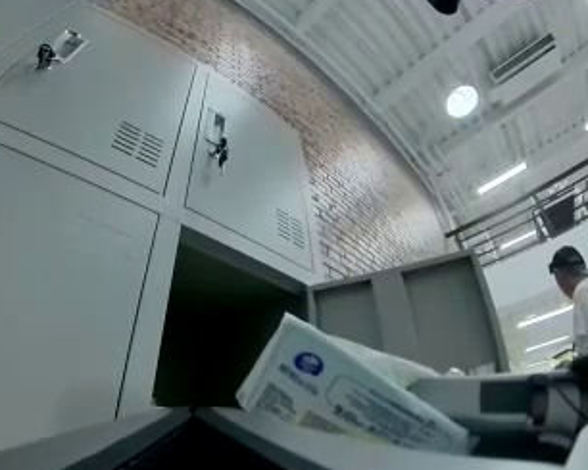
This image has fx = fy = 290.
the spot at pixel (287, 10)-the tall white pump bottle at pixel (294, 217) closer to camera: not in this picture
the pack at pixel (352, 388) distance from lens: 0.17 meters
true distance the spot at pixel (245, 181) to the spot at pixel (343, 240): 1.24 meters
